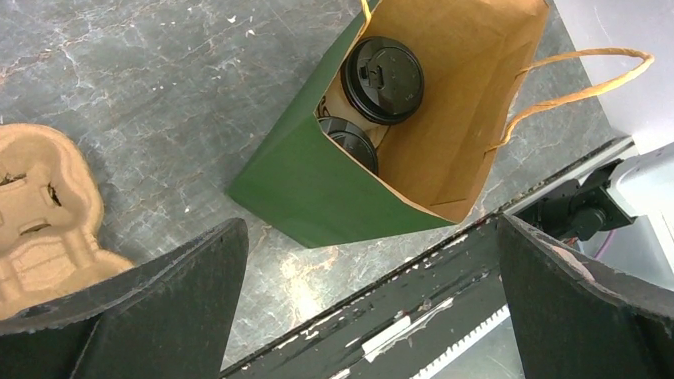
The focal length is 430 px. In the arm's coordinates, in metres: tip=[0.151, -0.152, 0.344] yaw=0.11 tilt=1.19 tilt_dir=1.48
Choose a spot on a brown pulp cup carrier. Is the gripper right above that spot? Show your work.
Brown pulp cup carrier: pixel (23, 199)
Where the gripper would land: (225, 269)
Offset right in the picture ≈ -0.170 m
Offset up in the picture ≈ 0.052 m
Picture right, in the arm's axes = (cos(yaw), sin(yaw)) = (cos(0.11), sin(0.11)) = (0.994, 0.110)
Picture up, in the arm's axes = (-sin(yaw), cos(yaw)) = (-0.110, 0.994)
Move = offset right × picture right + offset up × picture up = -0.170 × (0.994, 0.110) + 0.052 × (-0.110, 0.994) = (-0.175, 0.033) m
Goal = tip + move = (0.151, -0.152) + (-0.175, 0.033) = (-0.024, -0.119) m
Distance to move = √((-0.175)² + 0.033²) = 0.178 m
Lined up (within 0.02 m)? 0.178 ≥ 0.02, so no
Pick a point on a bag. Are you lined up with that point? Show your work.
Bag: pixel (458, 6)
Where the gripper would land: (225, 269)
Offset right in the picture ≈ 0.146 m
Offset up in the picture ≈ 0.218 m
Picture right, in the arm's axes = (cos(yaw), sin(yaw)) = (cos(0.11), sin(0.11)) = (0.994, 0.110)
Picture up, in the arm's axes = (-sin(yaw), cos(yaw)) = (-0.110, 0.994)
Move = offset right × picture right + offset up × picture up = 0.146 × (0.994, 0.110) + 0.218 × (-0.110, 0.994) = (0.121, 0.233) m
Goal = tip + move = (0.151, -0.152) + (0.121, 0.233) = (0.272, 0.081) m
Distance to move = √(0.121² + 0.233²) = 0.263 m
Lined up (within 0.02 m)? 0.263 ≥ 0.02, so no
